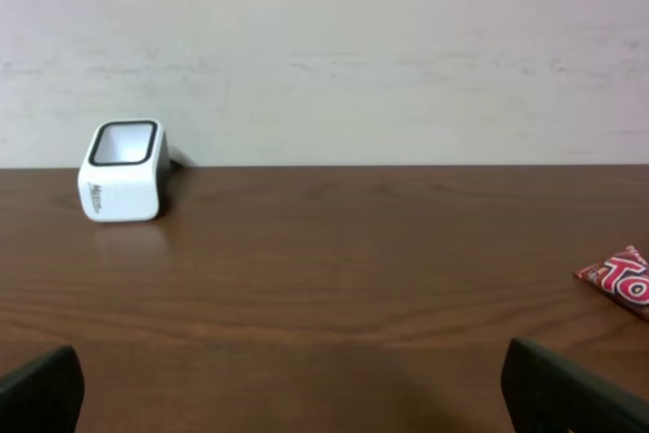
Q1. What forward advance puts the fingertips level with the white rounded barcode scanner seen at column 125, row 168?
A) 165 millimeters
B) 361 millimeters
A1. B

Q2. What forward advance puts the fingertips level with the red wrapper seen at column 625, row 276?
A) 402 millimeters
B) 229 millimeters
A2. B

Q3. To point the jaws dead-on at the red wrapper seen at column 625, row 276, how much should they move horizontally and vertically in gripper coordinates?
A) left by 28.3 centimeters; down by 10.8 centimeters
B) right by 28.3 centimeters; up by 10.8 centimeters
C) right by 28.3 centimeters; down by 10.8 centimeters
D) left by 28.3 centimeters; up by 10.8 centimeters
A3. C

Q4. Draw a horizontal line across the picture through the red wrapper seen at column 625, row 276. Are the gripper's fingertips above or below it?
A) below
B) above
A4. A

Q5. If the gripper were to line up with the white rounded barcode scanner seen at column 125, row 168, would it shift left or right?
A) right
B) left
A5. B

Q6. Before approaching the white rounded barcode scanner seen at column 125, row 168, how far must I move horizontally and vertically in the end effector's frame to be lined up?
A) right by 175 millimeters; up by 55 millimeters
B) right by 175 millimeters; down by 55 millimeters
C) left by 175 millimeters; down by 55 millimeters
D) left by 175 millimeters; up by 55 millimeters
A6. C

